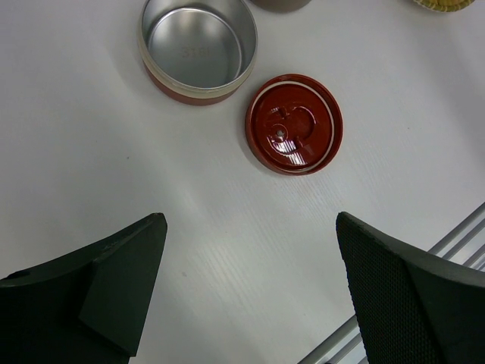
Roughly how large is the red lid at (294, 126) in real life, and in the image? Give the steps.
True span ≈ 11.6 cm
Endpoints: (294, 74), (294, 174)
Span in pixels = 174 − 74 = 100 px
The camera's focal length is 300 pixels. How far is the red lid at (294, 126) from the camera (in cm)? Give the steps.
Distance from the camera = focal length × true span / span in pixels = 300 × 11.6 / 100 = 34.8 cm
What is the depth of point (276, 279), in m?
0.339
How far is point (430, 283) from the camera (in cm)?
7.0
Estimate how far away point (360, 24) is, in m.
0.384
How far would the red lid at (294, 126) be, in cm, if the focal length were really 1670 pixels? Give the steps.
Distance from the camera = focal length × true span / span in pixels = 1670 × 11.6 / 100 = 193.7 cm
